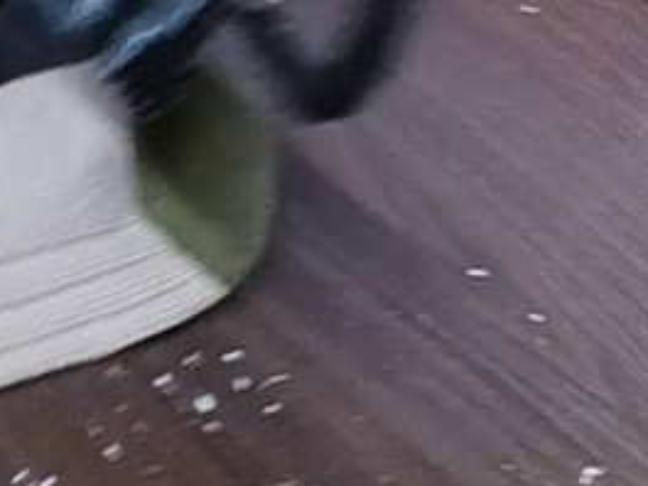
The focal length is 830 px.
Say the depth of pixel [160, 384]. Tell me briefly.
Answer: Roughly 19.3 centimeters from the viewpoint.
How far off is pixel [160, 384] from pixel [558, 391]? Tell me briefly.
Answer: I'd say 10.6 centimeters.
Could you estimate how far pixel [244, 180] is from the camera? Tell me briefly.
Answer: Roughly 20.8 centimeters.
Pixel [558, 391] — depth? Tell me briefly.
Answer: Around 22.1 centimeters.
What is the distance between the camera and pixel [23, 217]? Tell me briefly.
Answer: About 19.8 centimeters.
the depth at pixel [219, 308]? Tell me briefly.
Answer: The camera is 21.1 centimeters from pixel [219, 308].
How far is pixel [398, 359] to pixel [23, 217]? Tell me briefly.
Answer: Roughly 10.2 centimeters.
